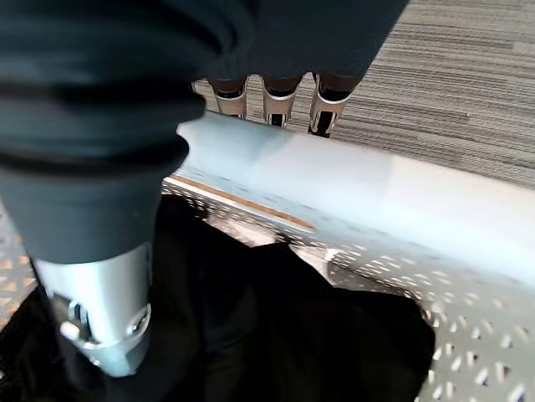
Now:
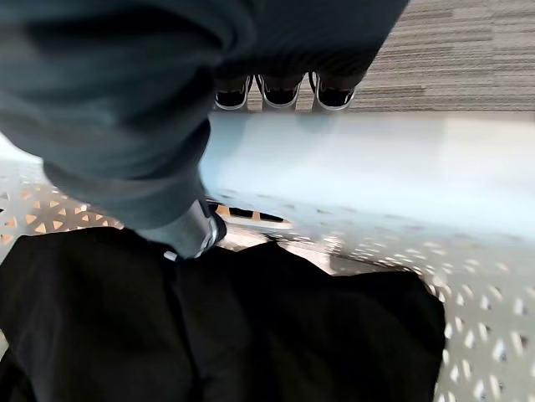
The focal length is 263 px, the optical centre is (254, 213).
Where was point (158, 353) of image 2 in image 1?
[181, 325]
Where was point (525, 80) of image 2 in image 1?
out of view
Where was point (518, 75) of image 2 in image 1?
out of view
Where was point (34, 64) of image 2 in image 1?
on the gripper
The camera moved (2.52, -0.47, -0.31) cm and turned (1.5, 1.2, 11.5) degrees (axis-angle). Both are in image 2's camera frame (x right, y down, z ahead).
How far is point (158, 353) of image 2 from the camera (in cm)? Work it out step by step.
In image 1: (181, 325)
Lens distortion: small
Without the rotation = (181, 325) rotated by (-1.5, -1.2, -11.5) degrees = (199, 347)
Shift in x = 199 - 158 = 41 px
Pixels from centre = 199 - 254 = -55 px
Depth = (focal length * move right - pixels from centre * move ahead) / shift = (263 * 2.52 - (-55) * (-0.31)) / 41 = (662.76 - 17.05) / 41 = 645.71 / 41 = 15.7 cm
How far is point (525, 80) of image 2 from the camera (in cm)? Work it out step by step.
In image 1: out of view, so can't triangulate
Estimated depth ~ 49.1 cm
